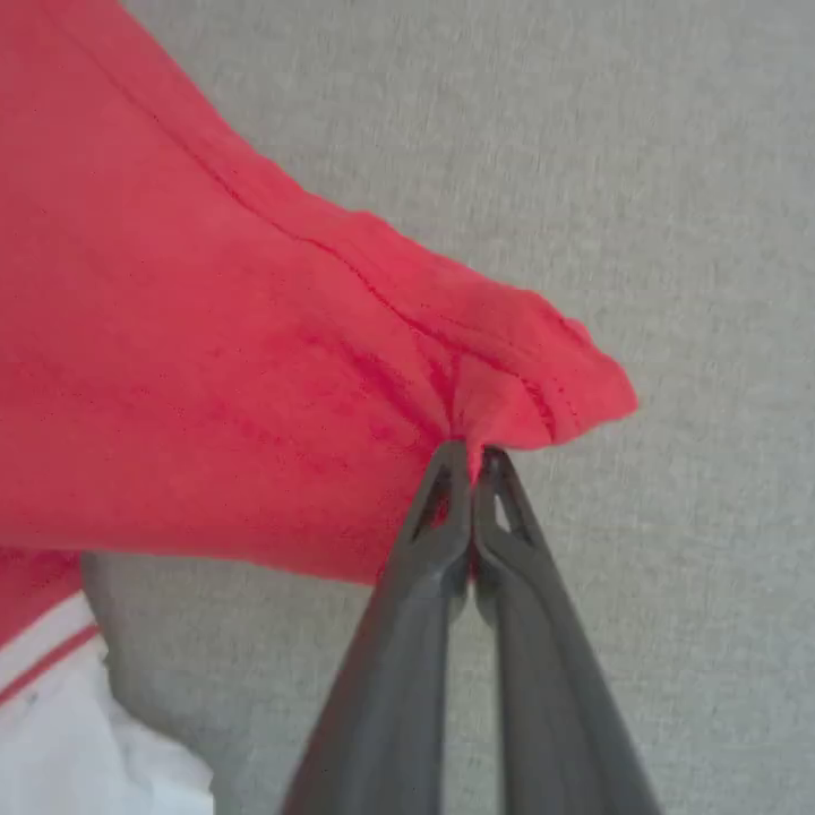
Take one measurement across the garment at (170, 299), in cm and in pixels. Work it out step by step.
Physical size ≈ 14.7 cm
Opposite edges: (147, 551), (190, 82)
Size in the image = √((190 - 147)² + (551 - 82)²) = 471 px
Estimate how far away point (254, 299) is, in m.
0.16
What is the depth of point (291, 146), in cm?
18.5
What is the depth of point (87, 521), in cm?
14.3
